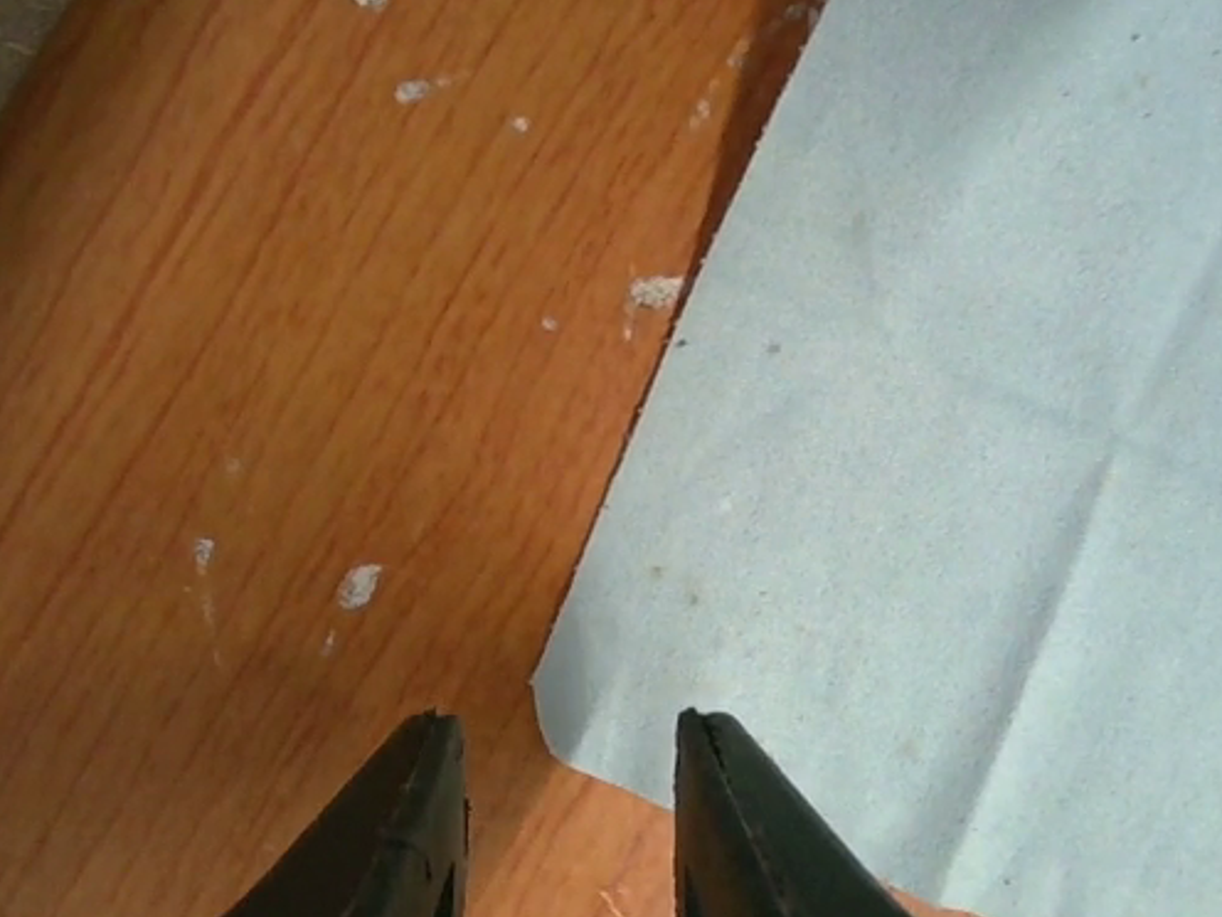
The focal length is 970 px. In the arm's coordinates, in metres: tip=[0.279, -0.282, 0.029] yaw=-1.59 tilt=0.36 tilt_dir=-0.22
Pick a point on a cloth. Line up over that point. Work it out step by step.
Cloth: at (1008, 321)
Spot straight below the gripper: (556, 700)
Gap right in the image ≈ 0.054 m
Gap up in the image ≈ 0.045 m
Image right, in the arm's axes = (cos(yaw), sin(yaw)) = (cos(-1.59), sin(-1.59)) = (-0.019, -1.000)
Image up, in the arm's axes = (-sin(yaw), cos(yaw)) = (1.000, -0.019)
Move = gap right * image right + gap up * image up = 0.054 * (-0.019, -1.000) + 0.045 * (1.000, -0.019) = (0.044, -0.055) m
Goal = tip + move = (0.279, -0.282) + (0.044, -0.055) = (0.323, -0.337) m
Distance to move = sqrt(0.044^2 + (-0.055)^2) = 0.070 m
Lined up to begin with (within 0.02 m)? 0.070 >= 0.02, so no
